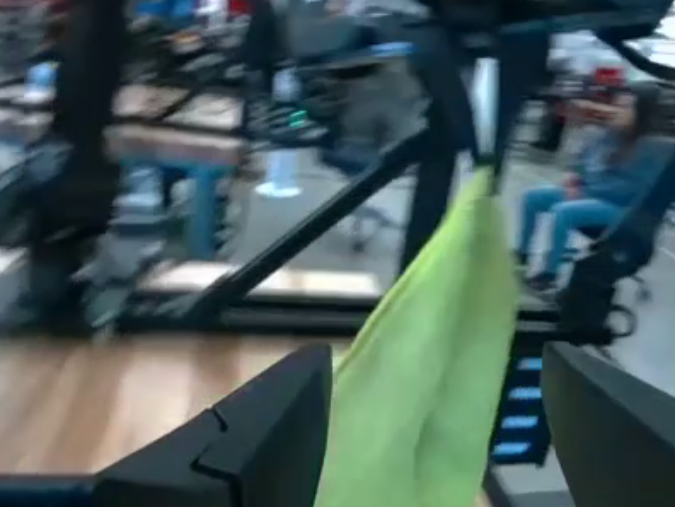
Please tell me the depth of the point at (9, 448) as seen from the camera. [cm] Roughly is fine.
41cm.
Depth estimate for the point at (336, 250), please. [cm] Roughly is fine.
336cm.
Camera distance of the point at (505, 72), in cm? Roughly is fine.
32cm.
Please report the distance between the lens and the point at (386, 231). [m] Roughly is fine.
3.79m.
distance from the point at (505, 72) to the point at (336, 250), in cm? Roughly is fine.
305cm.
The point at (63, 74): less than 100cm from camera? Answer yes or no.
Yes.
